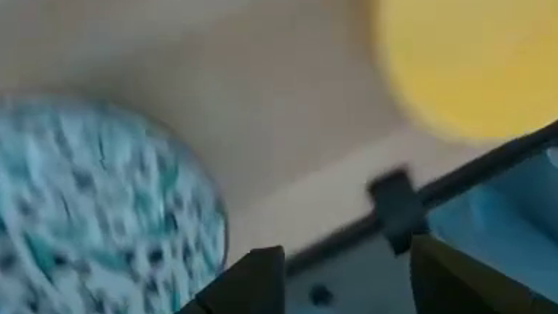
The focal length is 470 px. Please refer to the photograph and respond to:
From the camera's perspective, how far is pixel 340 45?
8.82 inches

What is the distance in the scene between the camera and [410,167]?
0.272 meters

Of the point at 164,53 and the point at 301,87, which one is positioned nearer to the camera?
the point at 164,53

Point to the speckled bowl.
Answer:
(50,224)

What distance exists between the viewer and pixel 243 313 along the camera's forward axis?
0.070 metres

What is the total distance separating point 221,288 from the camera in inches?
3.09

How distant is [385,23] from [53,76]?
14.1 centimetres

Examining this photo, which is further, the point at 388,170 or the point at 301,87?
the point at 388,170

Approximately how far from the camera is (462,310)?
7.7 cm

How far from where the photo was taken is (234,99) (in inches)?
8.98

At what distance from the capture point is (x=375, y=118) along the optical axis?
0.819ft

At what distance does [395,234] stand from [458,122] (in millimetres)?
101

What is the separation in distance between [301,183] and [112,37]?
121mm

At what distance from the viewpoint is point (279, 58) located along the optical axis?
22.2cm

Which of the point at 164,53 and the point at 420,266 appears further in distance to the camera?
the point at 164,53

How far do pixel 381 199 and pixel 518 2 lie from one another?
124 mm

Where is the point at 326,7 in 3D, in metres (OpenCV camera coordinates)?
(0.022, -0.067, 0.213)

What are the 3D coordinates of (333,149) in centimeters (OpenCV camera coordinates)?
(3.0, -0.4, 25.4)
